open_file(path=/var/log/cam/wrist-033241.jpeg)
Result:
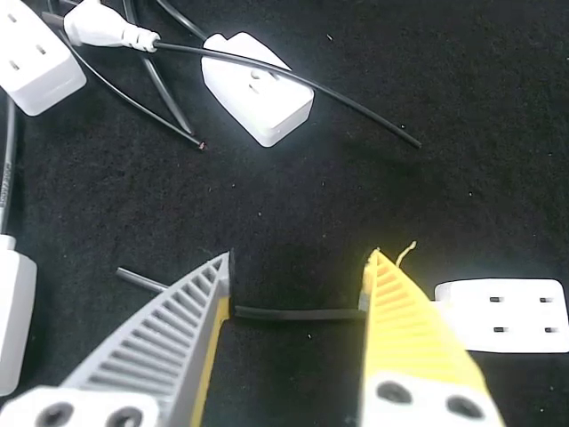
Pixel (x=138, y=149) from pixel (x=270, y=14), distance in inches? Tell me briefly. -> Around 4.1 inches, point to point.
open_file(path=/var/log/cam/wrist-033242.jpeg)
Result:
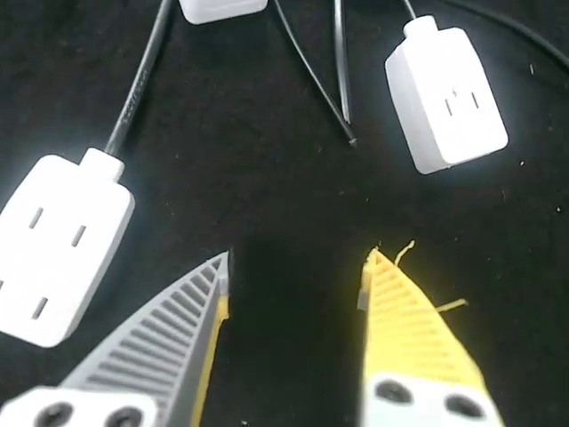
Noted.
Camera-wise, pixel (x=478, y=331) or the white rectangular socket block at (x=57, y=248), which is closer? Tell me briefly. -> The white rectangular socket block at (x=57, y=248), it seems.
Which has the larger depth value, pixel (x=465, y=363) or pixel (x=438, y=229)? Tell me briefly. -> Pixel (x=438, y=229) is further away.
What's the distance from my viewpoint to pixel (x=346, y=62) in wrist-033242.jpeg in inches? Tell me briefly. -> The camera is 6.1 inches from pixel (x=346, y=62) in wrist-033242.jpeg.
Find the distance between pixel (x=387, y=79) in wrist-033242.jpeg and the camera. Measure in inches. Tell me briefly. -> 6.3 inches or so.
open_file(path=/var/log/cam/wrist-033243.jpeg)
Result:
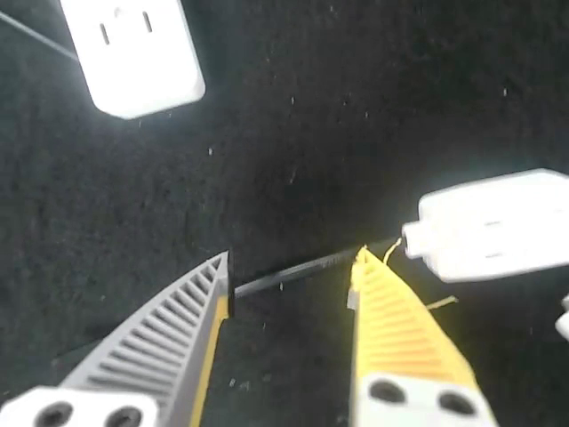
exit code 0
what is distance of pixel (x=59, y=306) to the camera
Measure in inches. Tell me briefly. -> Looks like 5.8 inches.
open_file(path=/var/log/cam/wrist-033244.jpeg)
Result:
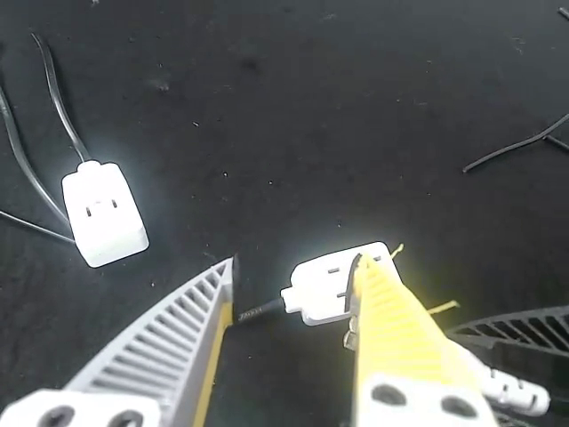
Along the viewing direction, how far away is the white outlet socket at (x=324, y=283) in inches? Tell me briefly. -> Its depth is about 7.6 inches.
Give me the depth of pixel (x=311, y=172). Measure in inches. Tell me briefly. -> Roughly 10.0 inches from the viewpoint.
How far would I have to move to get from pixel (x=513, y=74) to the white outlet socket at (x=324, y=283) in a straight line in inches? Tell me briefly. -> Roughly 10.6 inches in a straight line.
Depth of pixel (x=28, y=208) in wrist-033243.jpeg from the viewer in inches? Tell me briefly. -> I'd estimate 5.5 inches.
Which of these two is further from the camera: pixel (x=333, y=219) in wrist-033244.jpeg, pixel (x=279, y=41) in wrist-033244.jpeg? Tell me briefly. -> Pixel (x=279, y=41) in wrist-033244.jpeg is further away.
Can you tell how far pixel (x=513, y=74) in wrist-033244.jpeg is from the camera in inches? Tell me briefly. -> That's 13.3 inches.
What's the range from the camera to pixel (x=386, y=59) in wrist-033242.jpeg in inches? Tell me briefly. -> 6.3 inches or so.
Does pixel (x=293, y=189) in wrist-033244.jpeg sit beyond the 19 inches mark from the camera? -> No
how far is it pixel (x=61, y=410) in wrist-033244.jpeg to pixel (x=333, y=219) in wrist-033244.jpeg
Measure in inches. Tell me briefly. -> Roughly 7.3 inches.
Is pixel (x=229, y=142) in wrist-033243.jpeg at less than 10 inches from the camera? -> Yes
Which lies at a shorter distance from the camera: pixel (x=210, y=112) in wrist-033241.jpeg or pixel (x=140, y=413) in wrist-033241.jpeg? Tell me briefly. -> Pixel (x=140, y=413) in wrist-033241.jpeg is closer.
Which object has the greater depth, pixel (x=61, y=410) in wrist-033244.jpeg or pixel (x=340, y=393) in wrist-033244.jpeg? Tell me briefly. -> Pixel (x=340, y=393) in wrist-033244.jpeg is the farther one.
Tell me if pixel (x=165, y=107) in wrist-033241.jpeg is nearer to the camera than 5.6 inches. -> No
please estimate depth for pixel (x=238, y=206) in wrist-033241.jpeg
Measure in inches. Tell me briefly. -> Around 7.0 inches.
